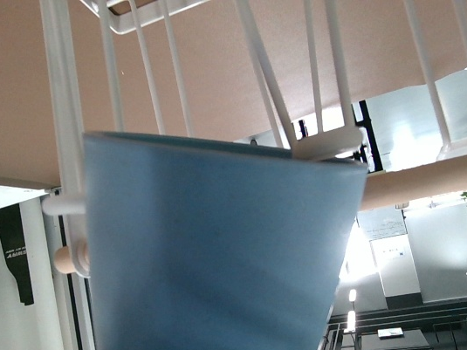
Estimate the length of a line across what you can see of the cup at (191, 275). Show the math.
Physical size: about 6.4 cm
Edge pixels: (91, 275), (338, 275)
Size in pixels = 338 - 91 = 247 px
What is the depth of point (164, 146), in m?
0.07
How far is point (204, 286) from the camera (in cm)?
7.9
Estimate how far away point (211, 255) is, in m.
0.08
